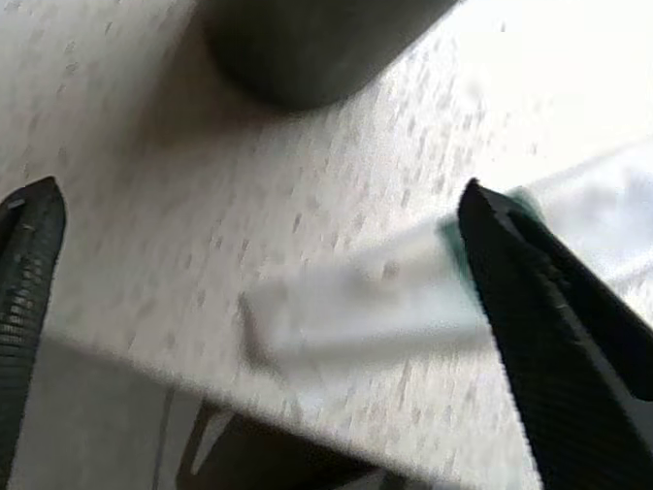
Report the depth value at the spot at pixel x=436, y=58. A rough figure will do.
Answer: 20 cm
Could you estimate how far the spot at pixel x=66, y=25 is from the camera? A rough figure will do.
Answer: 18 cm
Is it more than 30 cm from the camera to the spot at pixel x=160, y=296?
Answer: No
Checking: how far is the spot at pixel x=487, y=374 from my camera right now? A rough figure will do.
Answer: 19 cm
How much distance separates the camera from the spot at pixel x=277, y=94? A rough figure will do.
Answer: 18 cm
Determine the distance from the spot at pixel x=197, y=381 to the spot at pixel x=66, y=25. A rough figure will do.
Answer: 11 cm
The spot at pixel x=197, y=381 is how far from the camera? A rough figure will do.
Answer: 18 cm
how far is it the spot at pixel x=436, y=58 to the spot at pixel x=160, y=296
A rough figure will do.
Answer: 11 cm
